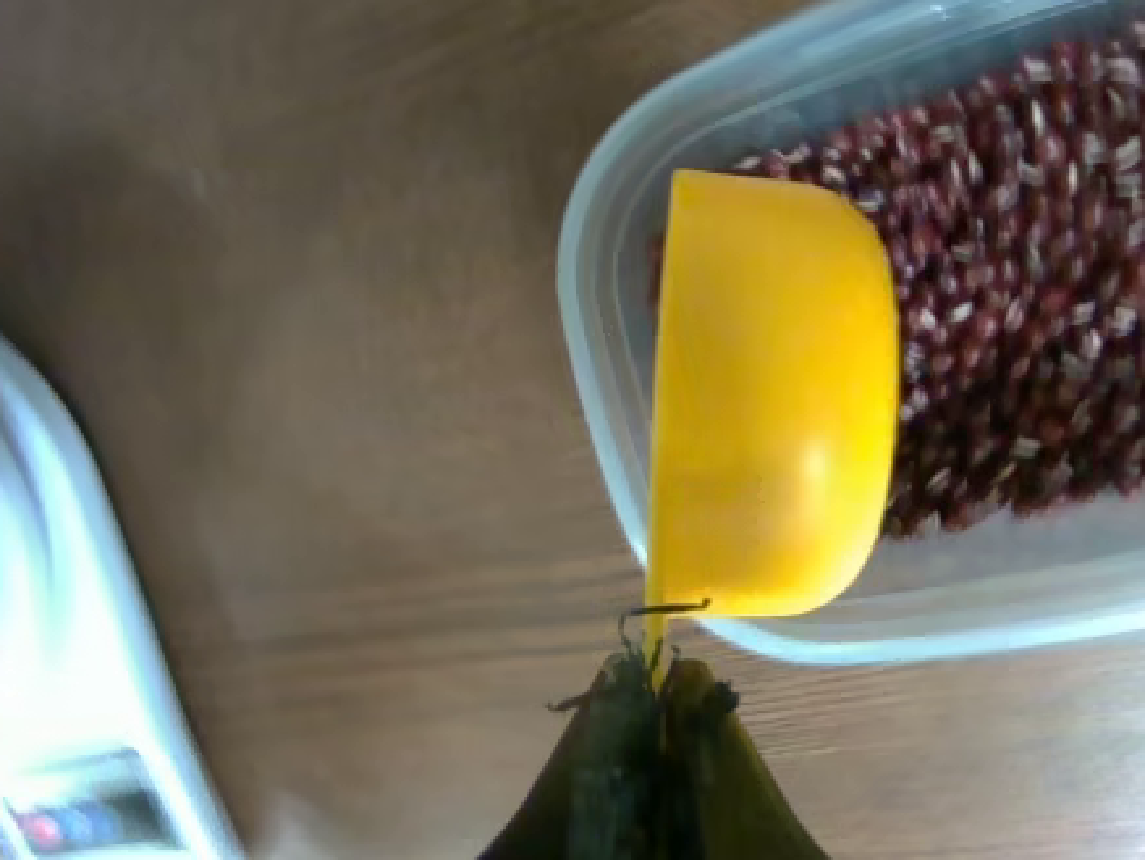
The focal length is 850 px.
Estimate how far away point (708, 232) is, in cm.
12.0
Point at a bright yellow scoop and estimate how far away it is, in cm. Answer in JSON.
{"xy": [782, 334], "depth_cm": 11.7}
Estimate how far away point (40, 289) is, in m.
0.29
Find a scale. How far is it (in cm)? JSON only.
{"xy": [24, 759], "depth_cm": 28.5}
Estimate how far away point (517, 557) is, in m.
0.26
